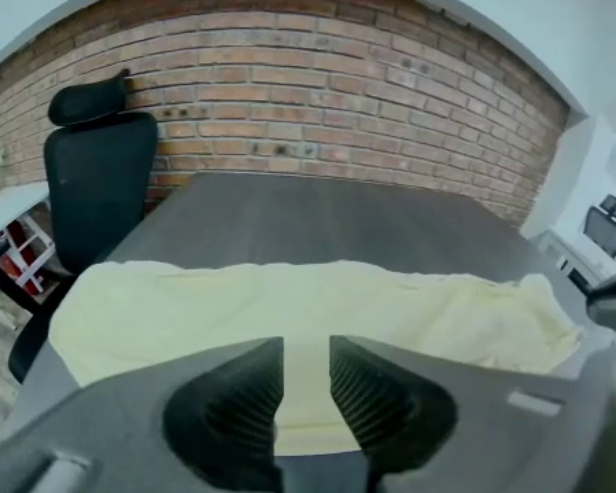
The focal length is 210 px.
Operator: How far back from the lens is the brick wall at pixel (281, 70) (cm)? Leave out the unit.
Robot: 51.5
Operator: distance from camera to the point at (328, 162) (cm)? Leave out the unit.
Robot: 70.6
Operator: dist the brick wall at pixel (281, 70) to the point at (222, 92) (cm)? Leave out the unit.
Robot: 19.9
